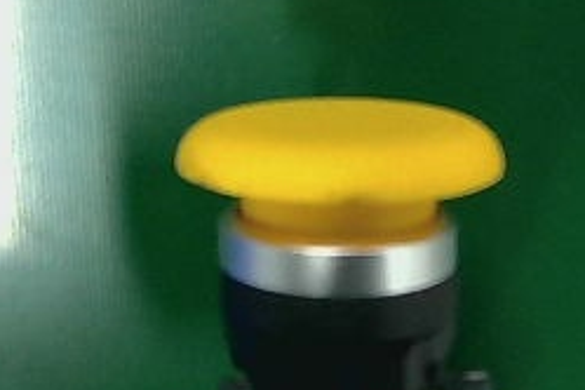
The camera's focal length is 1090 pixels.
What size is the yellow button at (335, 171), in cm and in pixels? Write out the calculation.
Actual span ≈ 4.5 cm
Endpoints: (179, 171), (503, 171)
Span in pixels = 503 - 179 = 324 px
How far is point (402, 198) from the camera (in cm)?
13.8
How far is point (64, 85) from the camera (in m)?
0.190
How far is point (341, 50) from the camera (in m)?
0.189
